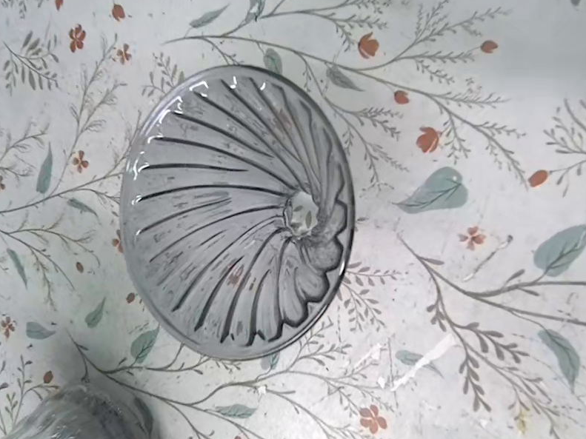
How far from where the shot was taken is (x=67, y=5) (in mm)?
352

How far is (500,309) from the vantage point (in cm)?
23.3

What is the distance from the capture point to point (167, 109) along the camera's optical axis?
0.708 feet

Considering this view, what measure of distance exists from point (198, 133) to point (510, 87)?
0.144 meters

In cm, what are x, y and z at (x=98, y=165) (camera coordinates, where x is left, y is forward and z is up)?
(13.3, 34.2, 3.4)

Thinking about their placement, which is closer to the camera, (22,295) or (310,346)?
(310,346)

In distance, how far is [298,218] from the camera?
27.7 cm

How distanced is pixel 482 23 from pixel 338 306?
5.84 inches

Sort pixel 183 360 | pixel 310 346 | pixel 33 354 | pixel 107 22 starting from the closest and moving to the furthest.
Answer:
pixel 310 346 → pixel 183 360 → pixel 107 22 → pixel 33 354

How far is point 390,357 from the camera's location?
256 millimetres

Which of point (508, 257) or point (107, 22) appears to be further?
point (107, 22)

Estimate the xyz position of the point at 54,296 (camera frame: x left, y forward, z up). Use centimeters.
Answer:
(17.4, 36.0, -5.3)

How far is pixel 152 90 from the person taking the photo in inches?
12.63

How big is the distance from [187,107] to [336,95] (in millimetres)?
88

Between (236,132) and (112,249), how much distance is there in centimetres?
15.7

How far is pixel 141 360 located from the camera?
326 mm

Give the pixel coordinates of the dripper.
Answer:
(235,212)

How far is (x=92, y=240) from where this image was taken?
0.344 meters
